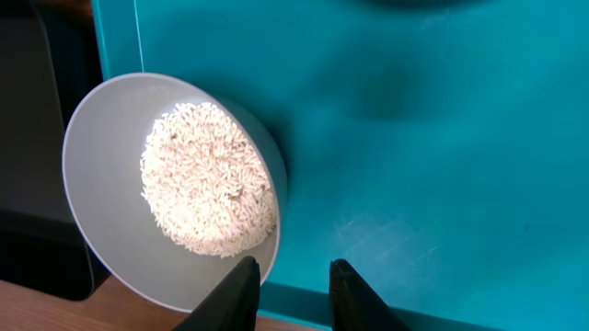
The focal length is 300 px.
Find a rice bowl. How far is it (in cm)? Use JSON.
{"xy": [176, 184], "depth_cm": 17.1}
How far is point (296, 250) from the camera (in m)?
0.18
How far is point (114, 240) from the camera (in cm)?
16.9
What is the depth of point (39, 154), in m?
0.22
